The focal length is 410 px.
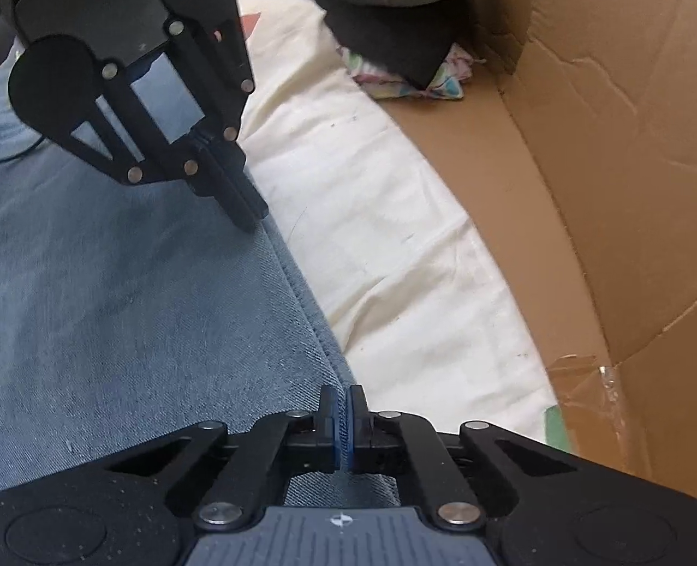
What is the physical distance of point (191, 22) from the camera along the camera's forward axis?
0.146m

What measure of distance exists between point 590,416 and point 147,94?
0.405 metres

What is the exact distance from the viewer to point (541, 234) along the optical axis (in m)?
0.276

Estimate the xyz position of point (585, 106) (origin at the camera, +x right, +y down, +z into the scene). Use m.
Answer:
(0.177, -0.135, 0.245)

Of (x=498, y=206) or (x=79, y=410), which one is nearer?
(x=79, y=410)

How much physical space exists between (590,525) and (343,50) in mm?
401

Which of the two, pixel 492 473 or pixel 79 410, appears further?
pixel 79 410

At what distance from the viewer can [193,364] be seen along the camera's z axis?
0.185 meters

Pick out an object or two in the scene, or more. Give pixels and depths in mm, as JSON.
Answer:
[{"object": "patterned cloth", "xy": [434, 82], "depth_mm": 371}, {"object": "cardboard wall", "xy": [647, 175], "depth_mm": 190}, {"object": "dark cloth", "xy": [392, 39], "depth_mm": 360}, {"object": "denim garment", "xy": [102, 284], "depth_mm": 207}]

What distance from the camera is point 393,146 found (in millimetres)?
285

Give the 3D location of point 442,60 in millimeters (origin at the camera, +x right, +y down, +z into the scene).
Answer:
(99, -236, 374)

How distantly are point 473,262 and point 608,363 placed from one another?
11.2cm

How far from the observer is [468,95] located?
381 millimetres

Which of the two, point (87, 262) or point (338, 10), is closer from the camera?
point (87, 262)

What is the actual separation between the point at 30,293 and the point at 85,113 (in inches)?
5.63

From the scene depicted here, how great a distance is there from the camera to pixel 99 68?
12.6 centimetres

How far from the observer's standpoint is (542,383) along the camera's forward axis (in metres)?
0.192

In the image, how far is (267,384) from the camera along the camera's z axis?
0.595ft
